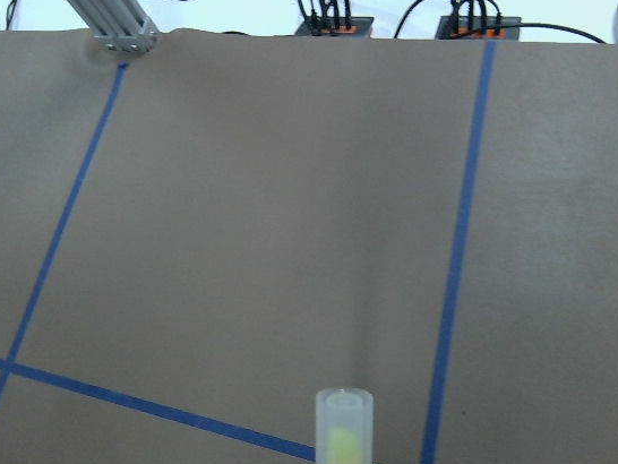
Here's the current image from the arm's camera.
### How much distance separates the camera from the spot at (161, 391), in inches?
17.8 in.

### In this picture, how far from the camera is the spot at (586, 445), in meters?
0.364 m.

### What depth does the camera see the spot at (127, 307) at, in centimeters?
49.3 cm.

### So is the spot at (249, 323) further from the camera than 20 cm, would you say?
Yep.

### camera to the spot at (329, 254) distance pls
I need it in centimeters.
46.5 cm.

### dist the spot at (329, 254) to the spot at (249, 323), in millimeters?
94 mm.

